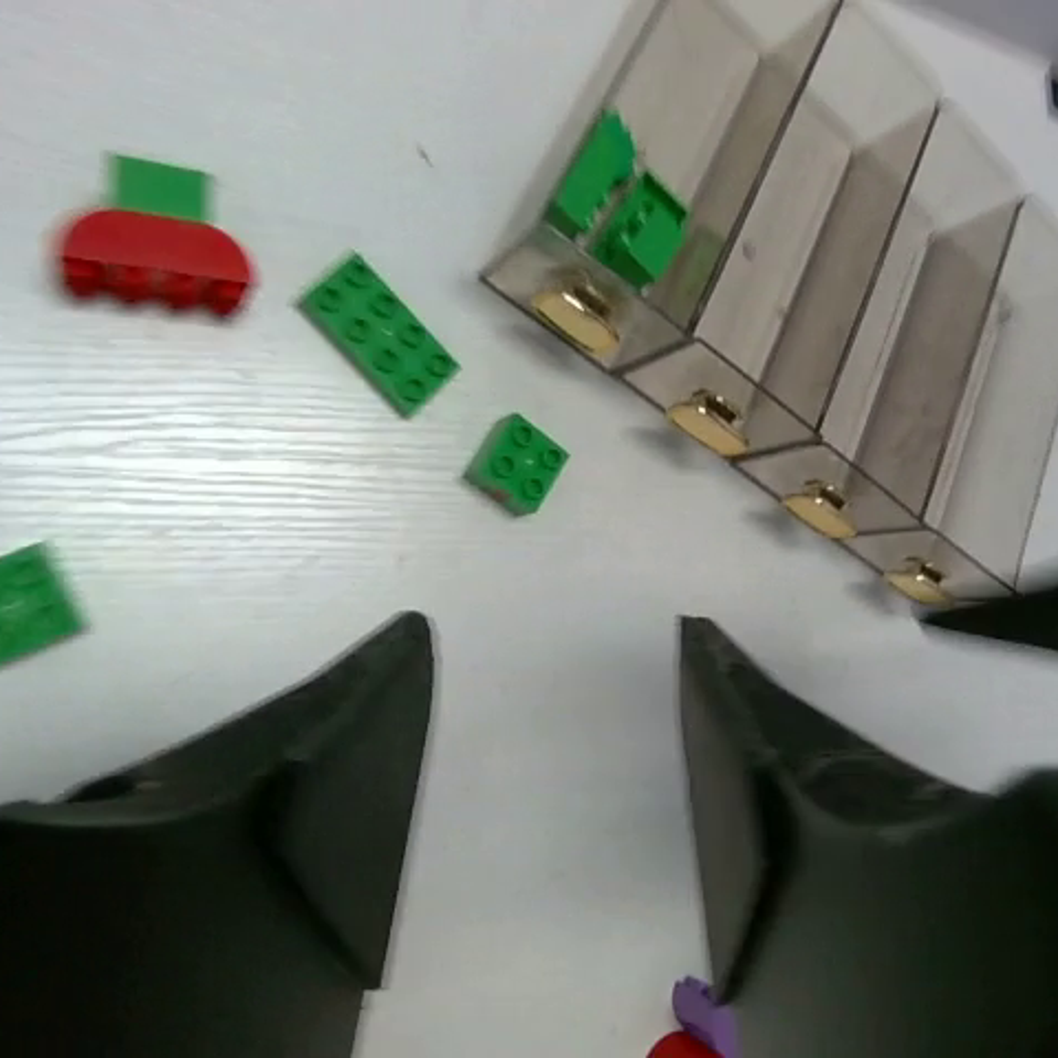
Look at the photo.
* **farther from camera (the long green brick at (378,331) vs the red brick at (157,252)):** the long green brick
* **the long green brick at (378,331) span across:** 0.03 m
* **depth reading for the small green brick at (519,463):** 0.37 m
* **grip width for the small green brick at (519,463):** 0.03 m
* **longest extent of the long green brick at (378,331):** 0.06 m
* **point-to-point distance the small green brick at (519,463)–the long green brick at (378,331):** 0.08 m
